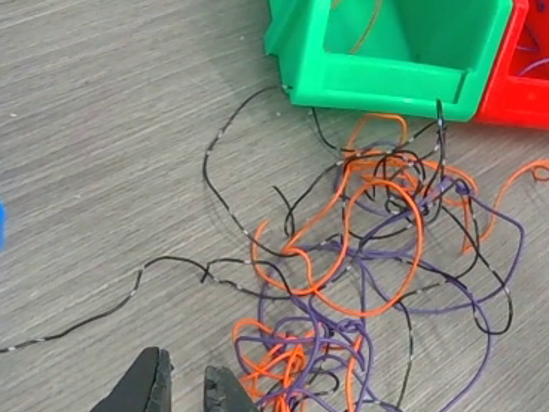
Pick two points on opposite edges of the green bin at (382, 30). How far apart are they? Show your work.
True span ≈ 13.3 cm
Edges: (268, 30), (503, 30)
Apparent span = 503 − 268 = 235 px
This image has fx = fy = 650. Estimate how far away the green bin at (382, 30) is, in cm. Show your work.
Distance from the camera = focal length × true span ÷ apparent span = 650 × 13.3 ÷ 235 = 36.8 cm
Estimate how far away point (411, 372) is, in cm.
34.5
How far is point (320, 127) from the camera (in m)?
0.390
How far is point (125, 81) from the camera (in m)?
0.363
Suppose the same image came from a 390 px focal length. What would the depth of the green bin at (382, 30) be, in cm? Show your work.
Distance from the camera = focal length × true span ÷ apparent span = 390 × 13.3 ÷ 235 = 22.1 cm
